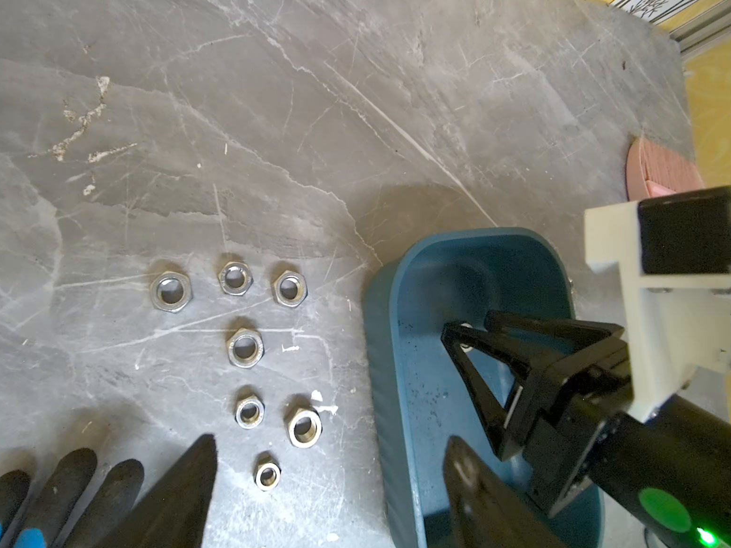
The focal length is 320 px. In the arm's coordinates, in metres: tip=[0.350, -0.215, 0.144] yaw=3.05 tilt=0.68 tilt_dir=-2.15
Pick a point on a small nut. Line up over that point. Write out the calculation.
Small nut: at (245, 343)
Spot straight below the gripper: (256, 373)
Gap right in the image ≈ -0.008 m
Gap up in the image ≈ 0.021 m
Image right, in the arm's axes = (cos(yaw), sin(yaw)) = (cos(3.05), sin(3.05)) = (-0.996, 0.091)
Image up, in the arm's axes = (-sin(yaw), cos(yaw)) = (-0.091, -0.996)
Move = gap right * image right + gap up * image up = -0.008 * (-0.996, 0.091) + 0.021 * (-0.091, -0.996) = (0.006, -0.022) m
New position = tip + move = (0.350, -0.215) + (0.006, -0.022) = (0.356, -0.237) m
Length of the move = sqrt(0.006^2 + (-0.022)^2) = 0.023 m
Already lined up (within 0.02 m)? 0.023 >= 0.02, so no
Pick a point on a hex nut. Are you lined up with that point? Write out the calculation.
Hex nut: at (305, 427)
Spot straight below the gripper: (256, 373)
Gap right in the image ≈ 0.036 m
Gap up in the image ≈ -0.038 m
Image right, in the arm's axes = (cos(yaw), sin(yaw)) = (cos(3.05), sin(3.05)) = (-0.996, 0.091)
Image up, in the arm's axes = (-sin(yaw), cos(yaw)) = (-0.091, -0.996)
Move = gap right * image right + gap up * image up = 0.036 * (-0.996, 0.091) + (-0.038) * (-0.091, -0.996) = (-0.032, 0.041) m
New position = tip + move = (0.350, -0.215) + (-0.032, 0.041) = (0.318, -0.174) m
Length of the move = sqrt((-0.032)^2 + 0.041^2) = 0.052 m
Lined up (within 0.02 m)? 0.052 >= 0.02, so no
